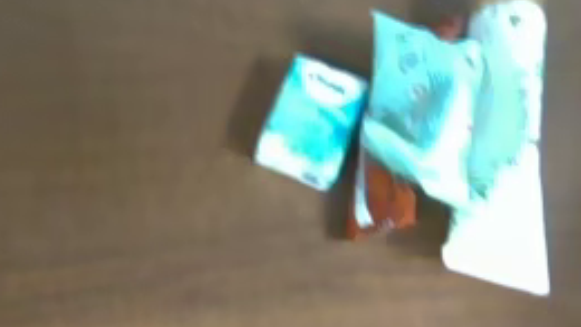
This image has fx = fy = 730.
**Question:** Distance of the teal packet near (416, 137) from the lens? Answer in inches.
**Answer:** 16.8 in.

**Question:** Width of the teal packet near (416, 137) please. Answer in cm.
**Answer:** My estimate is 6.4 cm.

